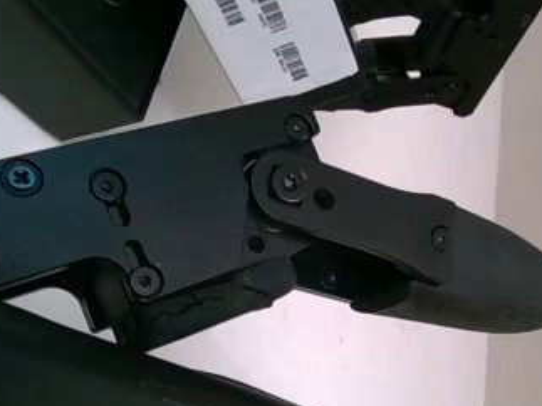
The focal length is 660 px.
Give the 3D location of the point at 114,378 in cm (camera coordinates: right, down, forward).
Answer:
(-1.5, 1.7, 6.5)

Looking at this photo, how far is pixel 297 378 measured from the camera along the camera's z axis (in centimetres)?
37.3

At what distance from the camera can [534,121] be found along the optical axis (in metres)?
0.807

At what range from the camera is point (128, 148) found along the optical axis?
8.2 cm

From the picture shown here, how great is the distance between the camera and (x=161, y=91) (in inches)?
11.75

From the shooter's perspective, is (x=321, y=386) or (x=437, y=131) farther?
(x=437, y=131)

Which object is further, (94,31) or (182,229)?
(94,31)

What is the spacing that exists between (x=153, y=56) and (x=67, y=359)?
0.180 meters

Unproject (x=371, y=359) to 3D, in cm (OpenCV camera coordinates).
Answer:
(7.1, 11.1, 45.4)

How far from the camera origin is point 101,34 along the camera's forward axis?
213 millimetres

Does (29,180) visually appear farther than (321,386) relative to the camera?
No

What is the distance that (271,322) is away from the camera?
0.355m

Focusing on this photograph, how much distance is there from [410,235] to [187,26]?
24.7cm

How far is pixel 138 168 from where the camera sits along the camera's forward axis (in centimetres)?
8.2

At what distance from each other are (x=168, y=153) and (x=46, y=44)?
0.133 meters

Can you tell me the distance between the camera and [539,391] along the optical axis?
61.1 cm

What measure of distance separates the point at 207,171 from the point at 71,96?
14.4 centimetres

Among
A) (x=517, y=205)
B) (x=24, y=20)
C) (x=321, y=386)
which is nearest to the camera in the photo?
(x=24, y=20)

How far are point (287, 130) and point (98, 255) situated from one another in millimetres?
32

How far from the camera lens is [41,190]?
76 mm

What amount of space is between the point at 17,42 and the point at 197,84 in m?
0.126

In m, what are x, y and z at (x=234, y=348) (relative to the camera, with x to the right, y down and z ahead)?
(-0.018, 0.072, 0.324)

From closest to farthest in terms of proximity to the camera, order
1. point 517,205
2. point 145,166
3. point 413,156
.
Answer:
point 145,166, point 413,156, point 517,205
